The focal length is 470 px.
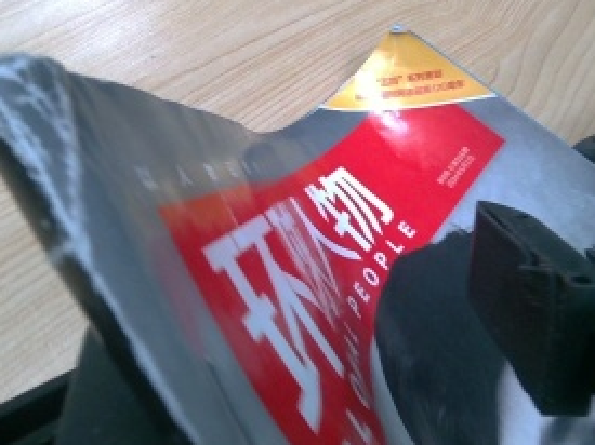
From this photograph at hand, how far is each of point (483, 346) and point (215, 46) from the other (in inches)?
6.09

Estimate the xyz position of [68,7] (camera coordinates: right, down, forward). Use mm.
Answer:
(-95, -89, 194)

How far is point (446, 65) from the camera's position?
0.20 m

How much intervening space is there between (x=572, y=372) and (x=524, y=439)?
63 millimetres

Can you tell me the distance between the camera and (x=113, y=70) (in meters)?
0.18

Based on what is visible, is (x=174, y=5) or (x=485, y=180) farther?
(x=174, y=5)

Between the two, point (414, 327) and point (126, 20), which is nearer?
point (414, 327)

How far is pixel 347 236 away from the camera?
150mm

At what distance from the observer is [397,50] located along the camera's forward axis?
0.21 metres

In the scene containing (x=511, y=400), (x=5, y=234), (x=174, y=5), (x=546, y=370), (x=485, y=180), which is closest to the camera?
(x=546, y=370)

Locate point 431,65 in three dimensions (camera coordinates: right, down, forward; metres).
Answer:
(0.059, -0.069, 0.201)

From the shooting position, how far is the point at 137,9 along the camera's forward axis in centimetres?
20.0

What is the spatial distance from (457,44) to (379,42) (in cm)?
4.2

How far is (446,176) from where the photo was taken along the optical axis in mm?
175

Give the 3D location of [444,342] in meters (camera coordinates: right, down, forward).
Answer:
(0.041, 0.033, 0.129)

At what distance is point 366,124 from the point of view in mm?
180

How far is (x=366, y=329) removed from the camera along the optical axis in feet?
0.42

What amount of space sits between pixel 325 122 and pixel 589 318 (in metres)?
0.13

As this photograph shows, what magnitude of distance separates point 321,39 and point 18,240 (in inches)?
5.76

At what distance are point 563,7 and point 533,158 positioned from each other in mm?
139

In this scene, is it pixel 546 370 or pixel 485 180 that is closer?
pixel 546 370

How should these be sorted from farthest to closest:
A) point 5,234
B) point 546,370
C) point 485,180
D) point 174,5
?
point 174,5
point 485,180
point 5,234
point 546,370

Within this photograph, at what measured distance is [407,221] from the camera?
0.16 m
